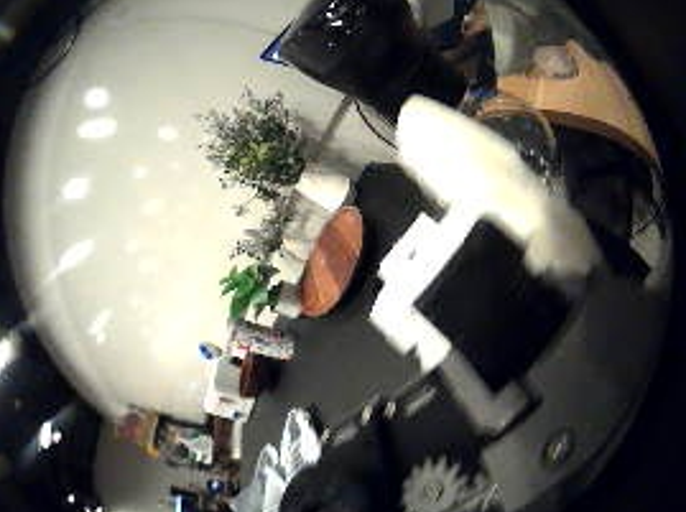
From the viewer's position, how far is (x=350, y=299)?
14.36 inches

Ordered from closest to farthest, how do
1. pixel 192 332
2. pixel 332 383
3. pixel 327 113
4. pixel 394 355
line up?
pixel 394 355 < pixel 332 383 < pixel 327 113 < pixel 192 332

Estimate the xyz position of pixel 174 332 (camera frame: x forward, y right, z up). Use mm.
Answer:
(706, -838, -394)

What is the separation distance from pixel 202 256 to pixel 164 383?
1.257m

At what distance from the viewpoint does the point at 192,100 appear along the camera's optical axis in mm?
371

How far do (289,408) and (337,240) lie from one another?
0.421 m

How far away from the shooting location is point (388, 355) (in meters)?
0.234

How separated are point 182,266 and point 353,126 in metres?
0.803

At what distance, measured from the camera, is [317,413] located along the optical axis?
288mm

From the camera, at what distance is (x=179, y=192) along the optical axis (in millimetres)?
487

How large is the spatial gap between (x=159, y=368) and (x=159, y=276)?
0.818m

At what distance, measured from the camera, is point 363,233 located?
34.0 centimetres

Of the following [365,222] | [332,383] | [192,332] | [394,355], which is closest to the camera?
[394,355]

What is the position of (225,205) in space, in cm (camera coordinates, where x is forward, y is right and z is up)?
(55.2, -38.3, 17.1)

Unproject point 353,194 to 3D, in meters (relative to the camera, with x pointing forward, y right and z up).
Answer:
(0.510, 0.030, 0.166)

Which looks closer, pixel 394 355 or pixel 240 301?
pixel 394 355

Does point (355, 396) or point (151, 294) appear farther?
point (151, 294)

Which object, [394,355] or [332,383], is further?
[332,383]

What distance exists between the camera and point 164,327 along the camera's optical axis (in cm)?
67.9

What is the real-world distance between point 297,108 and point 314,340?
0.642 m

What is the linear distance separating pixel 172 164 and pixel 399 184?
68.7cm

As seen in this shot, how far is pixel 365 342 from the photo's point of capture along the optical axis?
0.280 m

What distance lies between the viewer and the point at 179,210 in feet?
1.675
